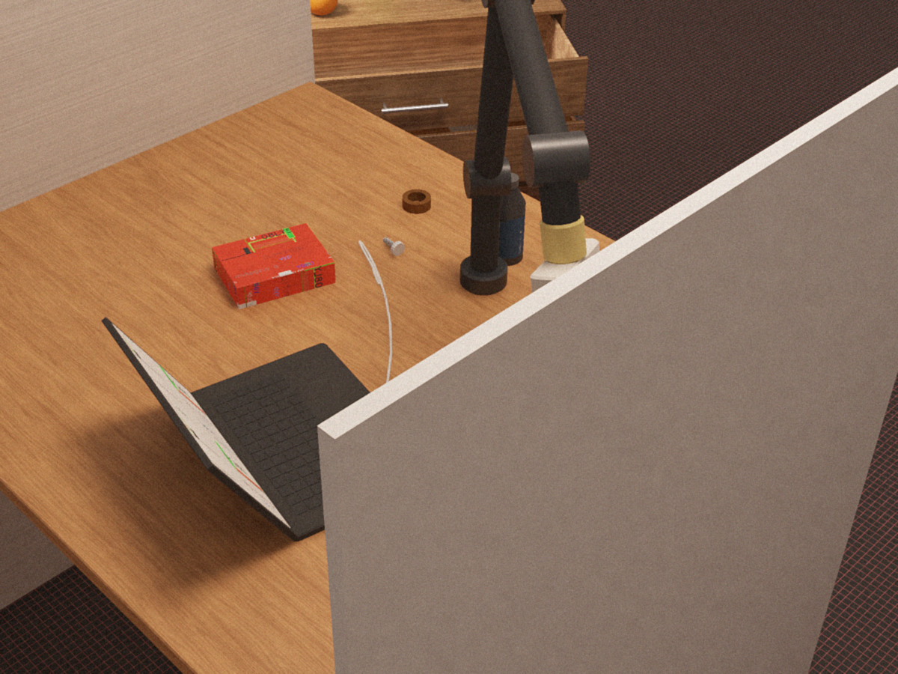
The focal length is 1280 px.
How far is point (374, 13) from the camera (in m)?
3.062
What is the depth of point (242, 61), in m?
2.442
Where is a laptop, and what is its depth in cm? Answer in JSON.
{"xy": [260, 427], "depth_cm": 177.1}
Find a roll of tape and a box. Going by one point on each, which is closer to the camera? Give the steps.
Roll of tape: at (414, 197), depth ≈ 224.2 cm
Box: at (273, 265), depth ≈ 201.9 cm
Compare the depths: 201.9 < 224.2
Closer: box
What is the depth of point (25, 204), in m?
2.228
